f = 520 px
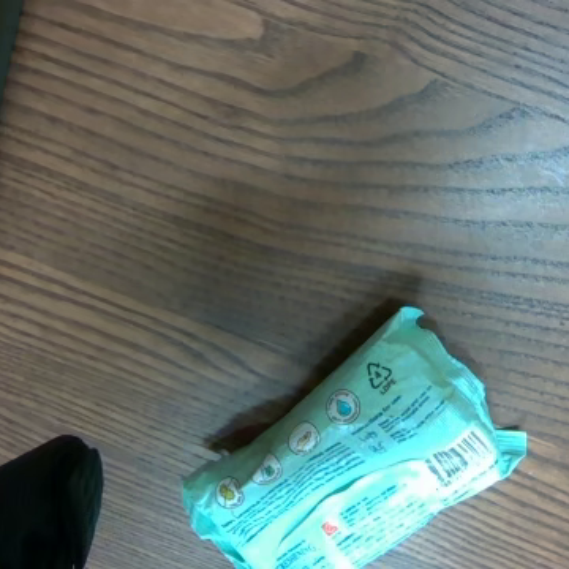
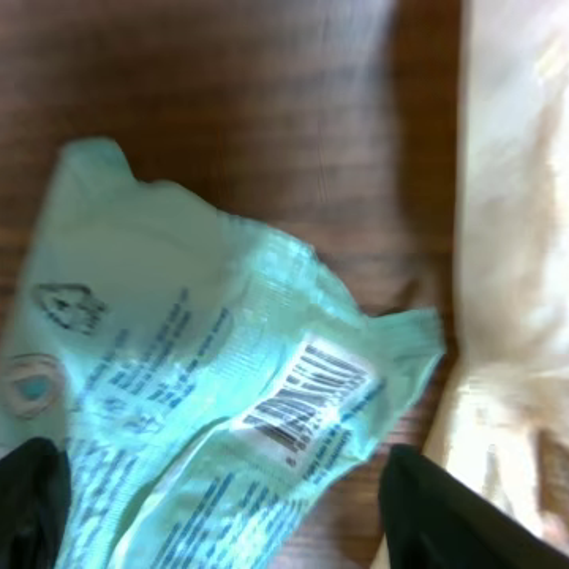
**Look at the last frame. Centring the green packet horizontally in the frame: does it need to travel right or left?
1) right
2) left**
1

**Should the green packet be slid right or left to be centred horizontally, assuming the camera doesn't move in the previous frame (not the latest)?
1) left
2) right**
1

